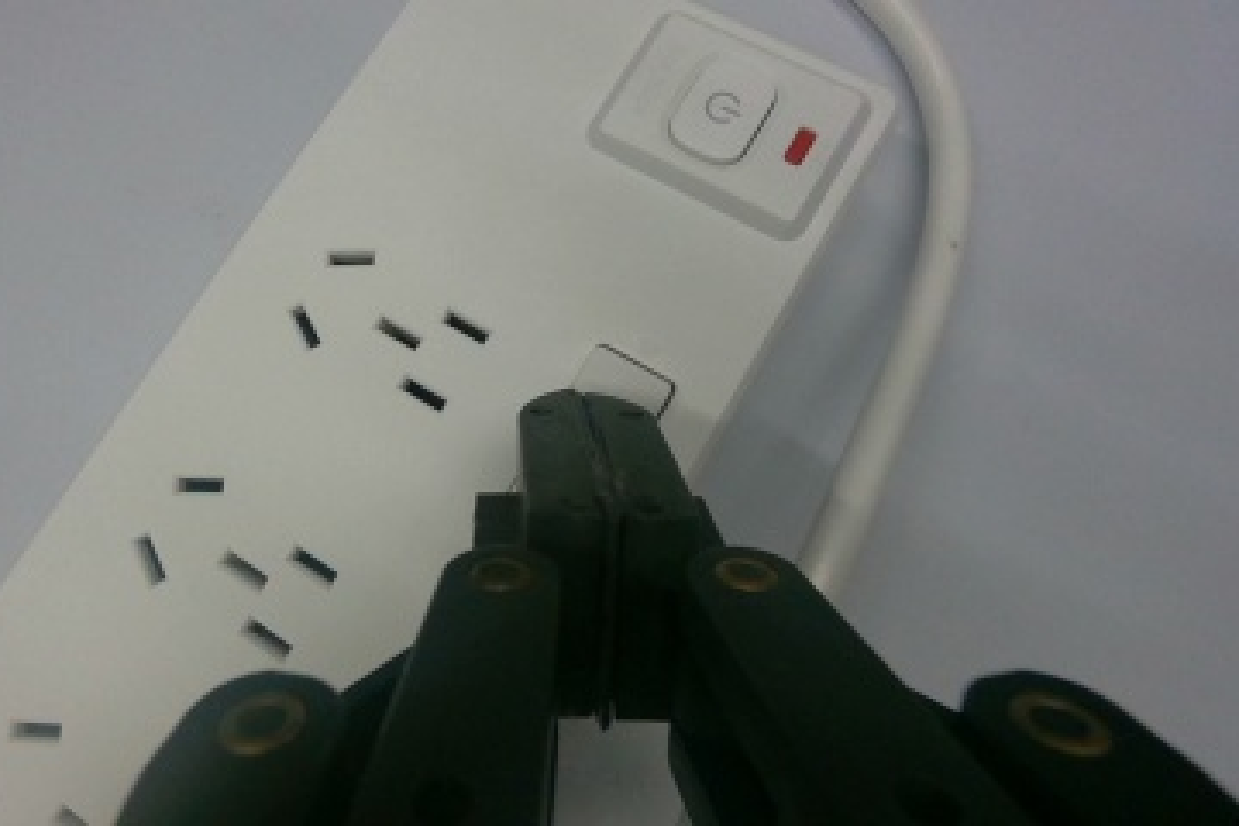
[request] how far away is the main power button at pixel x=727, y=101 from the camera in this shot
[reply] The camera is 12.3 centimetres from the main power button at pixel x=727, y=101.
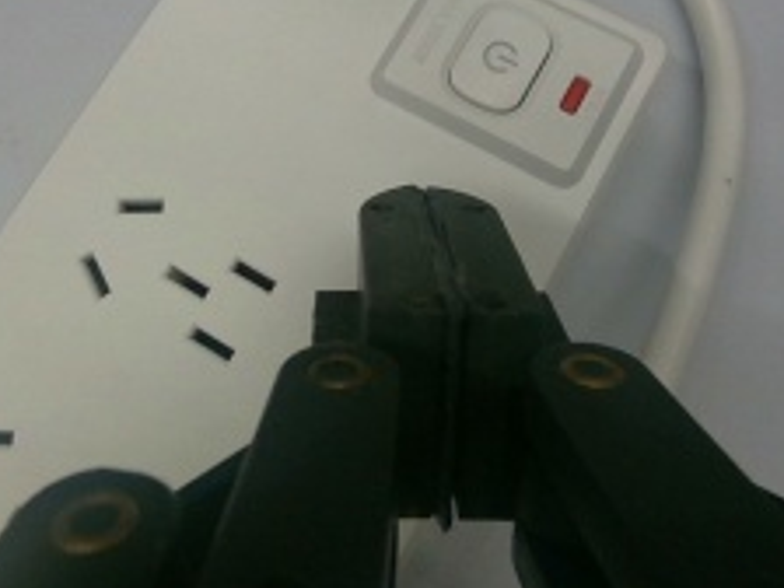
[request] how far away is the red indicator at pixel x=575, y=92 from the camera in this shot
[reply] The camera is 12.7 centimetres from the red indicator at pixel x=575, y=92.
